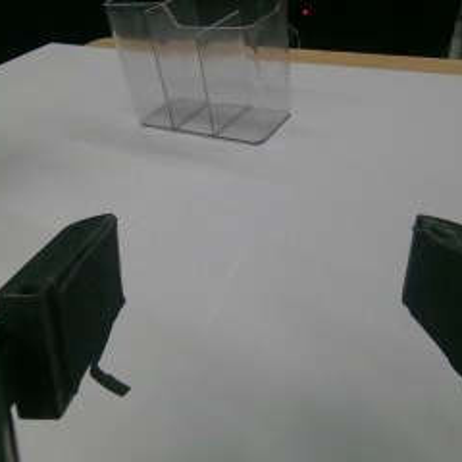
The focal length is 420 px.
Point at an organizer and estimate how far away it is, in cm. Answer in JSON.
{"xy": [205, 51], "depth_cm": 29.0}
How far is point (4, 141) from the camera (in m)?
0.391
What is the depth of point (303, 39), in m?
1.842
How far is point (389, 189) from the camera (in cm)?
26.1
